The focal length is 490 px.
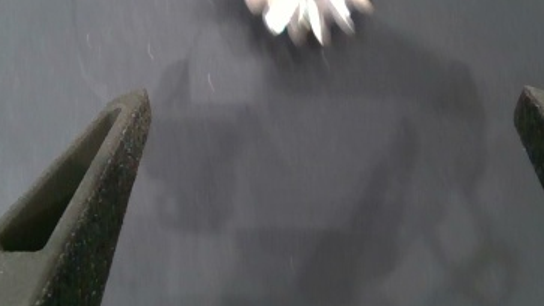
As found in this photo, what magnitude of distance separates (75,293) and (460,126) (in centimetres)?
14.6

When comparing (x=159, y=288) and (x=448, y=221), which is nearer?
(x=448, y=221)

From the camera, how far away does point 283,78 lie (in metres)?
0.18

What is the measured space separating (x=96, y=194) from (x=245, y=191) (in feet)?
0.35

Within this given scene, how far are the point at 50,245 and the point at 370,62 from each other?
5.05 inches

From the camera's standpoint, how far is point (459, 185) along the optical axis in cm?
19.0

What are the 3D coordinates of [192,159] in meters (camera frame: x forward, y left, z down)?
(0.193, 0.031, 0.002)

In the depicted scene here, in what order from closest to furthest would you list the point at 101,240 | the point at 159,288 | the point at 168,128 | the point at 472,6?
the point at 101,240, the point at 472,6, the point at 168,128, the point at 159,288

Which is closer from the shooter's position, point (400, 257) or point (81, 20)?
point (81, 20)

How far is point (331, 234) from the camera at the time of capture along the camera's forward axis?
0.661ft

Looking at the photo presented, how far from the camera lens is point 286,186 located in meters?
0.20

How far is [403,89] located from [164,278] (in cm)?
12.8

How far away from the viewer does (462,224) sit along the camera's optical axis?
0.20m

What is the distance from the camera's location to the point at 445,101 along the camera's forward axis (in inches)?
7.01

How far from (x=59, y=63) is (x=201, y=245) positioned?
3.57 inches

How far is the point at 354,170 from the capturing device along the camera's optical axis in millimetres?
190

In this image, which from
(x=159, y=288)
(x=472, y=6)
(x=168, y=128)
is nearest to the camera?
(x=472, y=6)

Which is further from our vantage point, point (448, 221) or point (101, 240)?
point (448, 221)

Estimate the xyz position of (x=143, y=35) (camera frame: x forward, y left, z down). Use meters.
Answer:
(0.176, 0.047, -0.043)

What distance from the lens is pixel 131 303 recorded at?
0.22 m

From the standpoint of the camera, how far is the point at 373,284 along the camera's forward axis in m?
0.21

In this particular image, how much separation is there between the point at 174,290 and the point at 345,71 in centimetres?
11.9

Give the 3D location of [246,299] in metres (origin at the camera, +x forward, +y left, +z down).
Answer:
(0.215, 0.011, 0.063)
